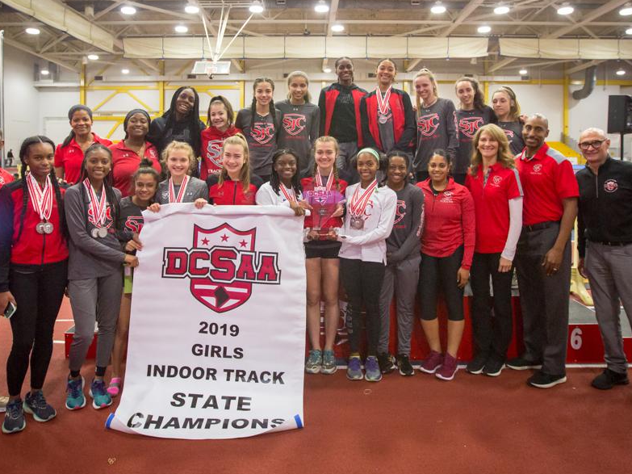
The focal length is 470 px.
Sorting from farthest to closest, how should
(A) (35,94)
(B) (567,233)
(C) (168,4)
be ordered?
(A) (35,94) > (C) (168,4) > (B) (567,233)

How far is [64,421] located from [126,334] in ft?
2.25

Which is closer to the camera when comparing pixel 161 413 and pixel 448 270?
pixel 161 413

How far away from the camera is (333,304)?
369 cm

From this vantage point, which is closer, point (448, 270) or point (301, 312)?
point (301, 312)

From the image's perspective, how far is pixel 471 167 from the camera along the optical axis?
391cm

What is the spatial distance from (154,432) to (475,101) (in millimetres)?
4027

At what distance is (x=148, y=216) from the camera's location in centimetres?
311

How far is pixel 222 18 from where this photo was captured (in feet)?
43.3

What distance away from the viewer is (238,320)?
3.02 meters

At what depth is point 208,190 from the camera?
355 cm

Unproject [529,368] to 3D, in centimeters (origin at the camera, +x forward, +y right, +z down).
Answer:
(404, 177, 110)

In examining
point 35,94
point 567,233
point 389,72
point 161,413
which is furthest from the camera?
point 35,94

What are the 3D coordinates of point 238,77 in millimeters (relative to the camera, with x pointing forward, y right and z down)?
(19581, -3246, -6648)

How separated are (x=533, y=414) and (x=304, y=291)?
1.75m

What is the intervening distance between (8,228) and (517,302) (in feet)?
13.0

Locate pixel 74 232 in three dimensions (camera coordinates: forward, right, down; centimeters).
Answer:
(286, -150, -3)

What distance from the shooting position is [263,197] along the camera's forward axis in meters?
3.47

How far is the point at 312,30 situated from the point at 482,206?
15207 mm

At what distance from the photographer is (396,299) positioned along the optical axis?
3921mm

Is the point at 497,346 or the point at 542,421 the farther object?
the point at 497,346

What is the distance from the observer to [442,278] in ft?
12.7

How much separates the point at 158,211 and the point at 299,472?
5.98 ft
